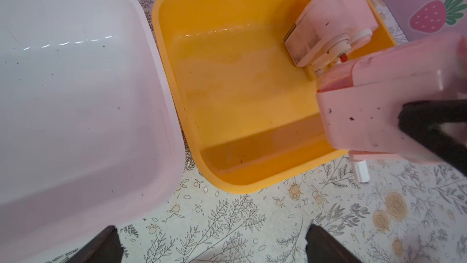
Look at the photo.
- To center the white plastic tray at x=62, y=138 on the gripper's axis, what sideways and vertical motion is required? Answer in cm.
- Left by 18.2 centimetres, down by 3.5 centimetres
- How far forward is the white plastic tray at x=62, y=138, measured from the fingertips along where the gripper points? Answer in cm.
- About 13.5 centimetres
